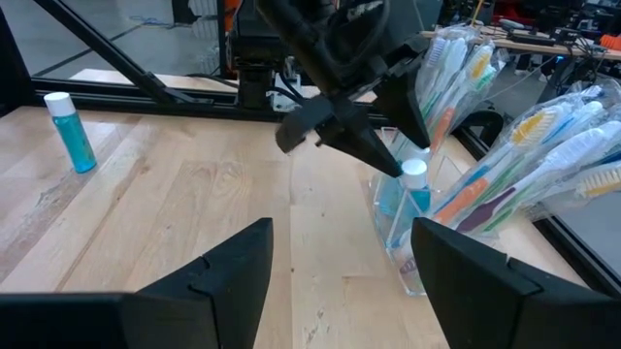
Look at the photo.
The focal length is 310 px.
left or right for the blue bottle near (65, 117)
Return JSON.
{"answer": "left"}
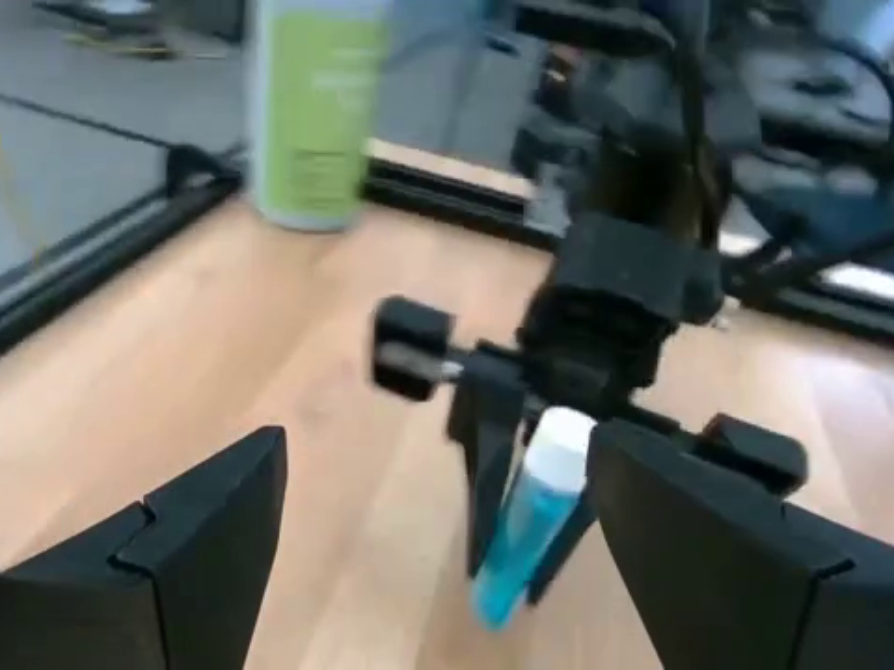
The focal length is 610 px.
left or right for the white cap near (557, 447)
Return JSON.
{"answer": "right"}
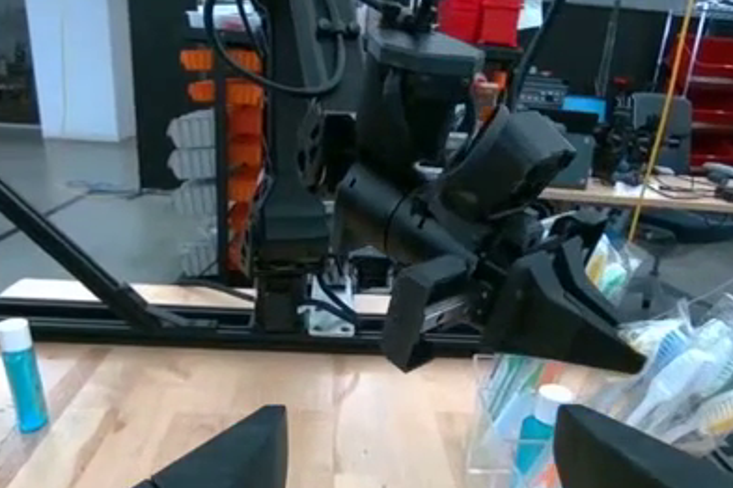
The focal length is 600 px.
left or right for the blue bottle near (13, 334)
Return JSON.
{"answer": "left"}
